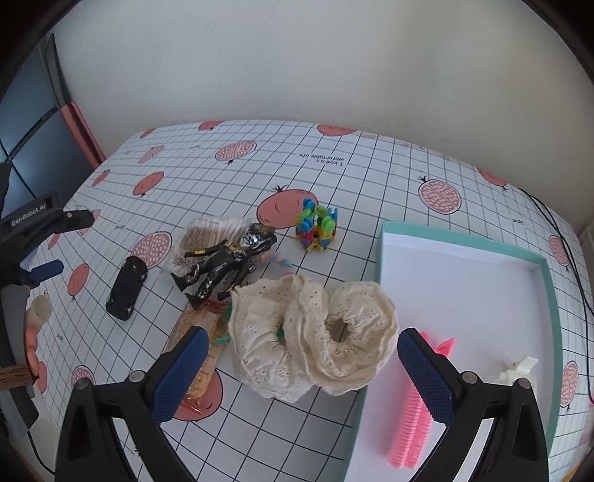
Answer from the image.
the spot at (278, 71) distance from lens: 34.3 centimeters.
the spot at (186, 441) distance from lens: 13.4 centimeters.
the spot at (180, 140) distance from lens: 41.2 centimeters.
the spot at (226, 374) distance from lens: 16.9 centimeters.
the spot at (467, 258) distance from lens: 19.8 centimeters.
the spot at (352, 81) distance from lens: 31.4 centimeters.
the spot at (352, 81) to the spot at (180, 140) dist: 38.6 centimeters.
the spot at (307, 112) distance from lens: 40.6 centimeters.
